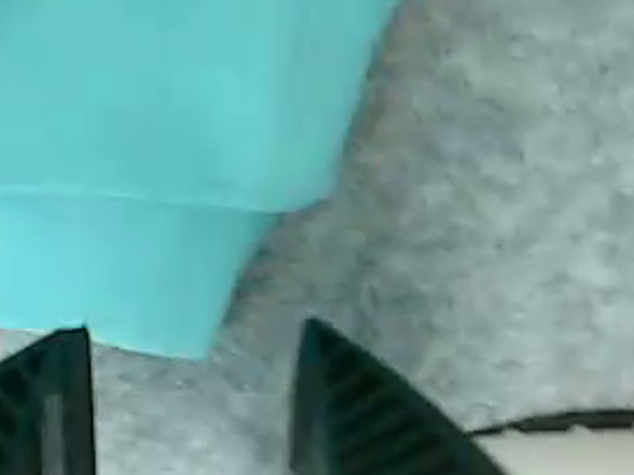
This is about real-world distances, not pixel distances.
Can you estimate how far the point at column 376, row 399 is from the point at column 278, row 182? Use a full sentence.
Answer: distance from the point at column 278, row 182 to the point at column 376, row 399 is roughly 64 mm
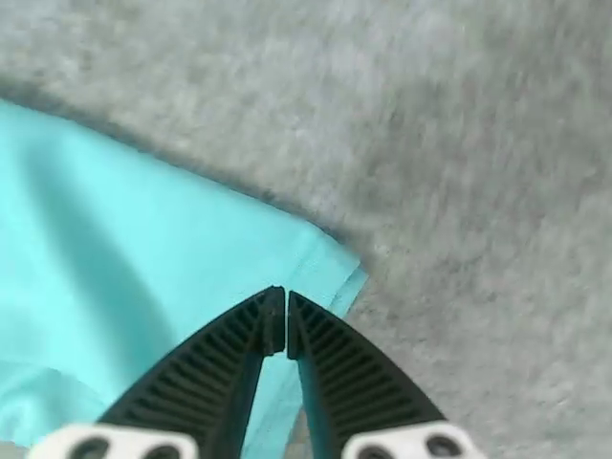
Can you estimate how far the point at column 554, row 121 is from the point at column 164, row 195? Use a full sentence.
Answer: distance from the point at column 164, row 195 to the point at column 554, row 121 is roughly 143 mm
